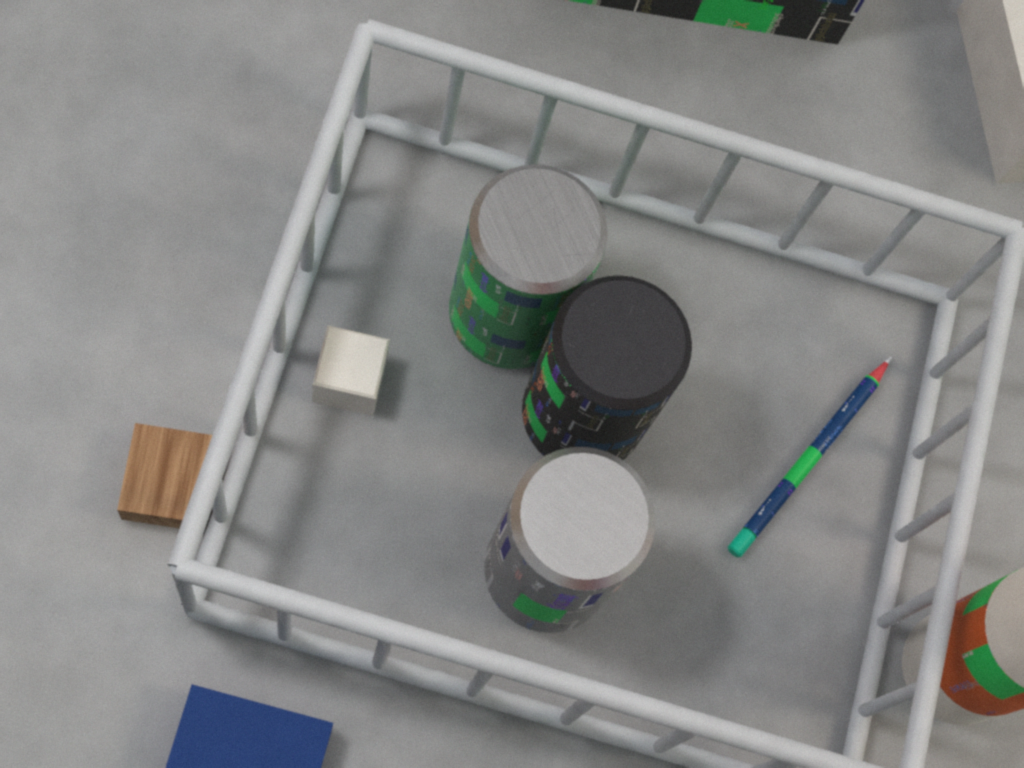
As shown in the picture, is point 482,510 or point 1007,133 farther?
point 1007,133

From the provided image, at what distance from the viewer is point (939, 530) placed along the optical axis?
92.7 cm

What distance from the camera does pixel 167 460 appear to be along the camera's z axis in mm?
868

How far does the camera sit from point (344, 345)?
88.5 cm

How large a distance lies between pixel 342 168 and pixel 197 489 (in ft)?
0.76

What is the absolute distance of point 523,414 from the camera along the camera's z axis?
35.81 inches

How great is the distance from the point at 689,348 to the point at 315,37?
305 millimetres

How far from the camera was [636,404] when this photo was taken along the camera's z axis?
2.628 feet

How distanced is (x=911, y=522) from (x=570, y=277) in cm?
22.5

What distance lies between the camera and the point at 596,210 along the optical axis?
82.5 cm

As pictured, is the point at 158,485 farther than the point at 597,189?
No

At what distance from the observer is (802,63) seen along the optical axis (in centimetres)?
100.3

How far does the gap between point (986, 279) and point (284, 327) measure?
0.39m

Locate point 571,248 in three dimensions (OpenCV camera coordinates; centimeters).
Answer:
(2.8, -6.4, 81.8)

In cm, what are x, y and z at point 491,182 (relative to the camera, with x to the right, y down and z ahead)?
(-1.0, -9.5, 82.6)

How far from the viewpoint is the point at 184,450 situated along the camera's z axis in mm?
870

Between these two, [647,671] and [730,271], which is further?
[730,271]
